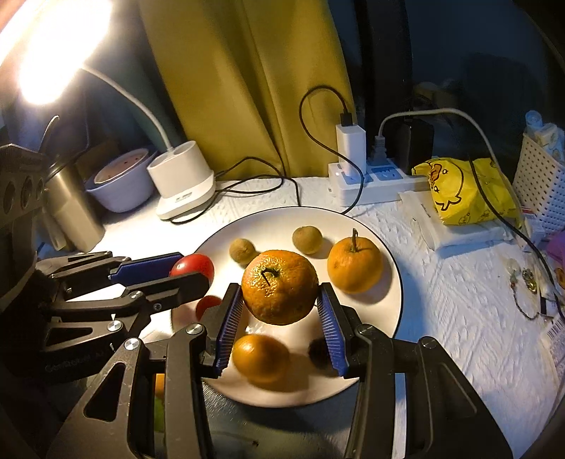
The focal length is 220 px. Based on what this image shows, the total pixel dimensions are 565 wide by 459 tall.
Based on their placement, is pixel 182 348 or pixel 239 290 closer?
pixel 182 348

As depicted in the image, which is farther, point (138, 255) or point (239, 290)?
point (138, 255)

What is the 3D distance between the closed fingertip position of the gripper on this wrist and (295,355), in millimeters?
50

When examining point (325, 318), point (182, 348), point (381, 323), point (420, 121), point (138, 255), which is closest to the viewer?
point (182, 348)

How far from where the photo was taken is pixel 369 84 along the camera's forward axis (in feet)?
0.787

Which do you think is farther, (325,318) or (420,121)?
(420,121)

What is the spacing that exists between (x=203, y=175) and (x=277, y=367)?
291 mm

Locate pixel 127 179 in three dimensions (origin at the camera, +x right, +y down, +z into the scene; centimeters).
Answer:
(-23.8, -8.1, 27.3)

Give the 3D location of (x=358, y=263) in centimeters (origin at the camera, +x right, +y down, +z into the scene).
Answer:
(5.3, 2.2, 14.0)

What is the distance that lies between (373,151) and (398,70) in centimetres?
13.8

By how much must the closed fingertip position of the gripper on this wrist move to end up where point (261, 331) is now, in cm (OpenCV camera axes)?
(-1.5, 3.9, 2.2)

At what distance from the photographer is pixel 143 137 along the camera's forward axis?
353 mm

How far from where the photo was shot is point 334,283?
15.3 centimetres

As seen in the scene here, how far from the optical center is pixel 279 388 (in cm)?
10.8

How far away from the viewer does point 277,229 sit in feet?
0.708

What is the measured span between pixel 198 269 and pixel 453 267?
8.71 inches

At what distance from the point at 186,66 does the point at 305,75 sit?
0.518 ft

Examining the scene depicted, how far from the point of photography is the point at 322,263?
0.617 feet

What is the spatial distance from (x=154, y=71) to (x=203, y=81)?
10.8 centimetres

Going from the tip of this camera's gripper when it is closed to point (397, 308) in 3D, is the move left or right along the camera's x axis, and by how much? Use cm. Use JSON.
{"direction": "right", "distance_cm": 7.5}

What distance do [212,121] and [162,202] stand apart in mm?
149

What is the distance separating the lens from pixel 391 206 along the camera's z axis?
233mm

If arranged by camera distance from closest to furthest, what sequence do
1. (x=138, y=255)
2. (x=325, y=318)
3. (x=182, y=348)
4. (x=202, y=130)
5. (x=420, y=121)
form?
(x=182, y=348) → (x=325, y=318) → (x=420, y=121) → (x=138, y=255) → (x=202, y=130)

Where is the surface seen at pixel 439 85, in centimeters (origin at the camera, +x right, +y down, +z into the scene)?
(25.6, -23.4, 21.9)

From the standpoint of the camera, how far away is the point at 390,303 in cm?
12.9

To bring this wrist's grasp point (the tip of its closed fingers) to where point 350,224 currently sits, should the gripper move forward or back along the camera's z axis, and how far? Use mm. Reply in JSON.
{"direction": "forward", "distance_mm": 59}

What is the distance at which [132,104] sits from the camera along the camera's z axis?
0.230 meters
